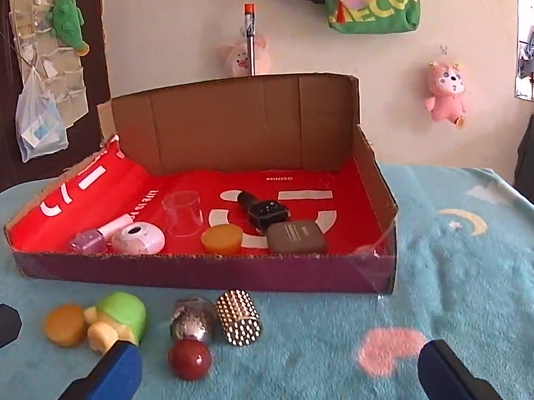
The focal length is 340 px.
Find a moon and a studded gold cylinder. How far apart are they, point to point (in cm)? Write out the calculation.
Moon: at (480, 226), depth ≈ 32.8 cm
Studded gold cylinder: at (239, 317), depth ≈ 20.5 cm
Gap across the image ≈ 25.8 cm
Depth gap = 32.8 - 20.5 = 12.3 cm
Total distance = √(gap across the image² + depth gap²) = √(25.8² + 12.3²) = 28.6 cm
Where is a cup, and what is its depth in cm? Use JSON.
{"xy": [182, 206], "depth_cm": 30.9}
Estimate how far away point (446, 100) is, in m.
1.024
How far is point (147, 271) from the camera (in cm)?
24.9
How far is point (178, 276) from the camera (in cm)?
25.1
